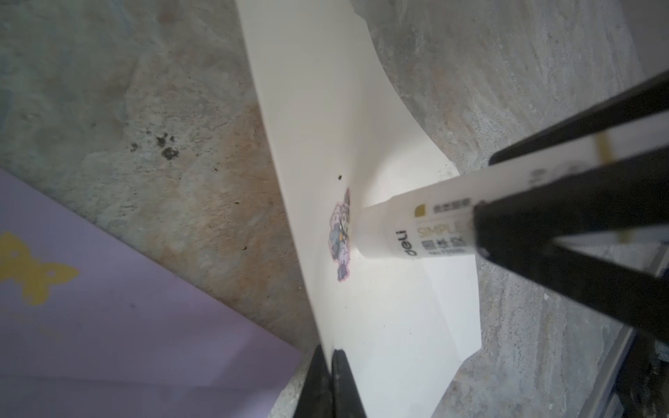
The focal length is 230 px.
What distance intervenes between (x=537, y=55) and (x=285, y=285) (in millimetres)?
322

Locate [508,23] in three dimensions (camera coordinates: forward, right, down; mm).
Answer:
(220, 175, -175)

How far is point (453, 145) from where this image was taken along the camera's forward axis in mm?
179

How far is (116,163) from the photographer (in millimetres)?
100

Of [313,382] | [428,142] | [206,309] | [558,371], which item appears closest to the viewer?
[313,382]

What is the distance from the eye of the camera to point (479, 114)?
194 mm

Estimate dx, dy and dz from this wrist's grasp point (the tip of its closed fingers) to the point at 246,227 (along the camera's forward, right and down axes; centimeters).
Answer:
(2.2, -3.7, -4.9)

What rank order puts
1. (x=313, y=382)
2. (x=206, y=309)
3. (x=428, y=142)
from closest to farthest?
(x=313, y=382) → (x=206, y=309) → (x=428, y=142)

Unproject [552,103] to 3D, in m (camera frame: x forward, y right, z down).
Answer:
(0.238, 0.234, -0.114)

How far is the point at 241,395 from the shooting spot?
0.355ft

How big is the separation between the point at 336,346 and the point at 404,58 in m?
0.185

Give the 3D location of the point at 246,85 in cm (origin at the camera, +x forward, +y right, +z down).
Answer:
(12.3, -4.0, -6.8)

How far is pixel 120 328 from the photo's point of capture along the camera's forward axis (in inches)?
3.70

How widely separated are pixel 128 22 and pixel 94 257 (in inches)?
3.92

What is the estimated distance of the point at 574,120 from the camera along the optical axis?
0.062 m

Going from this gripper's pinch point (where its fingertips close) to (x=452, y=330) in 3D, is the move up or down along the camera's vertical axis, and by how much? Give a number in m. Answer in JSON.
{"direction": "down", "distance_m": 0.019}

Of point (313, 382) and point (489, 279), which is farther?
point (489, 279)

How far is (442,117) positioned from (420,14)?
7.5 cm

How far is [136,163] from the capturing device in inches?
4.03

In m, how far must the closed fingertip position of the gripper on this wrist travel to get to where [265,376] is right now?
0.037

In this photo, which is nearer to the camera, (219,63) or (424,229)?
(424,229)

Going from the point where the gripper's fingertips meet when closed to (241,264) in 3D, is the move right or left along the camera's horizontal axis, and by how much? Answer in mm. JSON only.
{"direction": "left", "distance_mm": 39}

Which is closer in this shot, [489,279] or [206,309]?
[206,309]

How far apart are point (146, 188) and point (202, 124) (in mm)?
37

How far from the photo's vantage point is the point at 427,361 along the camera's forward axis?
0.151 m

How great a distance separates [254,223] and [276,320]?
1.83 inches

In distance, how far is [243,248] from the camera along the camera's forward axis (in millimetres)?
115
